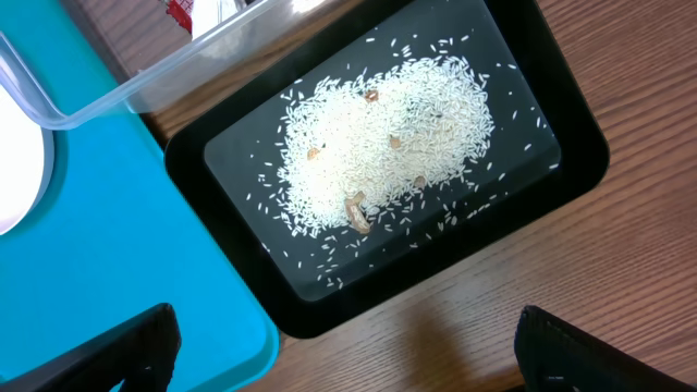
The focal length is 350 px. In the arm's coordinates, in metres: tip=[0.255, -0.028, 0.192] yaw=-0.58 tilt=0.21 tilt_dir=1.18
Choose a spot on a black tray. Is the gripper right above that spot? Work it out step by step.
Black tray: at (214, 170)
Where the gripper would land: (356, 184)
Offset right in the image: about -0.120 m
Offset up in the image: about 0.010 m
Image right, in the arm's axes = (cos(yaw), sin(yaw)) = (cos(-0.58), sin(-0.58)) = (0.836, -0.548)
Image up, in the arm's axes = (-sin(yaw), cos(yaw)) = (0.548, 0.836)
Move = offset right * image right + offset up * image up = -0.120 * (0.836, -0.548) + 0.010 * (0.548, 0.836) = (-0.095, 0.074) m
Target = tip + move = (0.255, -0.028) + (-0.095, 0.074) = (0.160, 0.046) m
Distance to move = sqrt((-0.095)^2 + 0.074^2) = 0.120 m
Lined up (within 0.02 m)? 0.120 >= 0.02, so no
